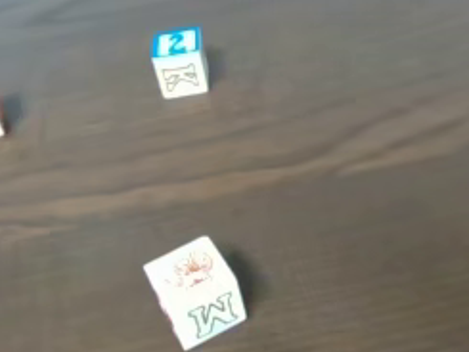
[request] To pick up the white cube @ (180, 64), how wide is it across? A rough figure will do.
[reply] 3 cm
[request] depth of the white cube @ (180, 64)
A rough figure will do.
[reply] 37 cm
